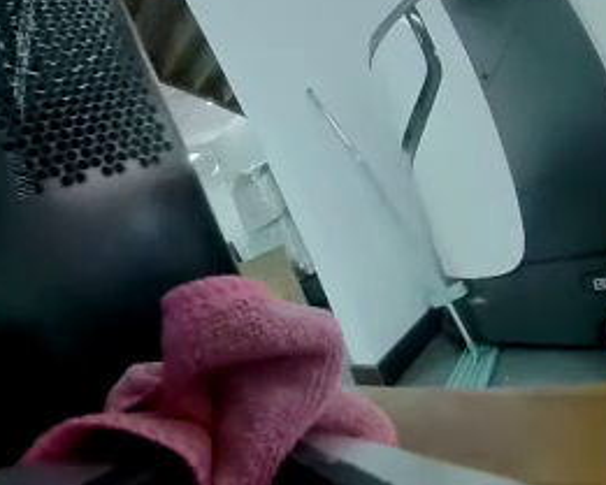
Does the gap between the lens and the spot at (379, 80) exceed 62 inches? True or false? False.
please estimate depth for the spot at (330, 158)
Measure in inches. 48.3
Please determine whether the spot at (470, 12) is closer to the camera than the spot at (328, 107). True or false? True.
Less than 70 inches between the lens and the spot at (477, 22)? True or false? True.
Can you see whether the spot at (465, 200) or the spot at (505, 133) is farther from the camera? spot at (465, 200)
Please compute the straight-line distance between the spot at (465, 200) and the spot at (470, 12). Measure in inches. 20.4
